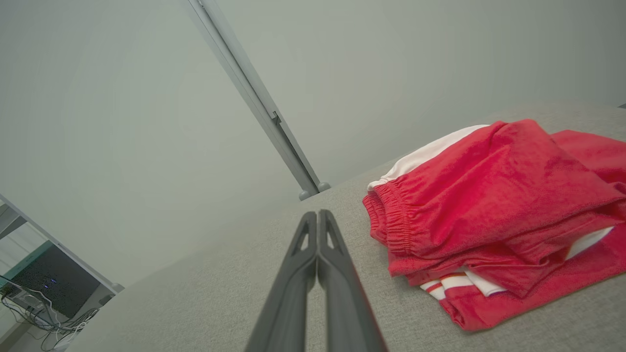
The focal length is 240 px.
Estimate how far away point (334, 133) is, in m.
0.716
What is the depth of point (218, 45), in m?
0.608
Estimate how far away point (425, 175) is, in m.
0.223
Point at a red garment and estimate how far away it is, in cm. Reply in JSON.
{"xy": [490, 210], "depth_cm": 16.3}
